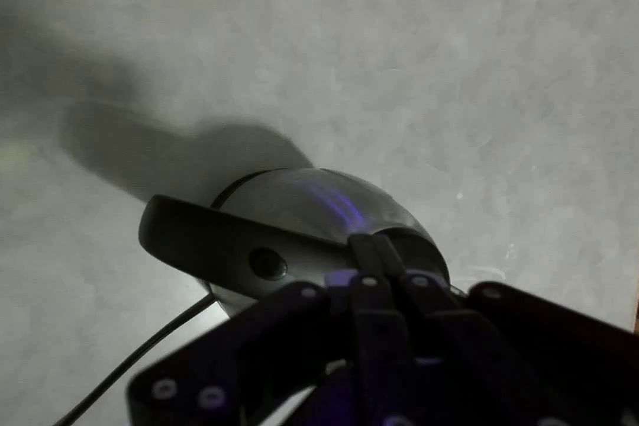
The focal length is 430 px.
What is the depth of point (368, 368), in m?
0.084
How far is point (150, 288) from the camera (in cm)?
41.4
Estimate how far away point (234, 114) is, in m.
0.430
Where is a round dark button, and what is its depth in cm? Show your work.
Location: (268, 264)
Edges: (254, 251), (280, 277)
Span in pixels = sqrt((280 - 254)^2 + (277 - 251)^2) = 37 px
Physical span ≈ 1.9 cm
Distance = focal length * physical span / span in pixels = 430 * 1.9 / 37 = 22.1 cm
